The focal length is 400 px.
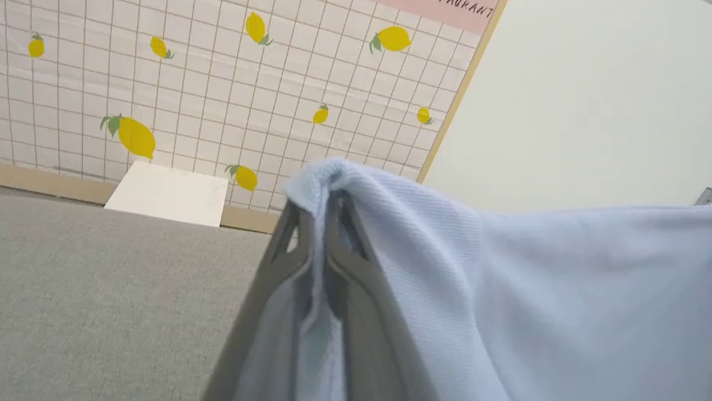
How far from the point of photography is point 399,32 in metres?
0.792

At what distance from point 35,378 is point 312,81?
69.7 centimetres

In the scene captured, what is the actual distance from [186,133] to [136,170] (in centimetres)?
14.0

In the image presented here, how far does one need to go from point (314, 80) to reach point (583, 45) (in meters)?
0.762

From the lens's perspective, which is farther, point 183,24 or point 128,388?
point 183,24

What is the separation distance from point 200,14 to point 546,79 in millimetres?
917

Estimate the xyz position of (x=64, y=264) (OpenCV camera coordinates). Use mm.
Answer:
(-249, 56, 307)

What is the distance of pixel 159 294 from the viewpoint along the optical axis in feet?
1.039

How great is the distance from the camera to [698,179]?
4.766ft

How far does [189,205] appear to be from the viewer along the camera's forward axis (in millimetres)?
779

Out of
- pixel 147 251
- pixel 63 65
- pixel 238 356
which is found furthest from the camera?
pixel 63 65

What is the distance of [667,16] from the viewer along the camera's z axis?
109.4 cm

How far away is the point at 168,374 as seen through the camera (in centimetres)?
26.3

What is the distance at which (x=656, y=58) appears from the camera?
115.5 centimetres

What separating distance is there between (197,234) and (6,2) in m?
0.647

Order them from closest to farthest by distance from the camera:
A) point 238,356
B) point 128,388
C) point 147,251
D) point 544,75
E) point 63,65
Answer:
point 238,356
point 128,388
point 147,251
point 63,65
point 544,75

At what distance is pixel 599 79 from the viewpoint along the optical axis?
3.781 feet

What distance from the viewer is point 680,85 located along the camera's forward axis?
48.14 inches

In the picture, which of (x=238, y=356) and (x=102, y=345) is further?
(x=102, y=345)

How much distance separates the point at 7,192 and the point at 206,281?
80.9cm

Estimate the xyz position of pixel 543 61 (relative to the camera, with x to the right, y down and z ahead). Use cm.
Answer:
(50.1, -37.5, 108.8)

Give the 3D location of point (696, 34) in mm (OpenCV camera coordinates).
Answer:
(948, -462, 1143)
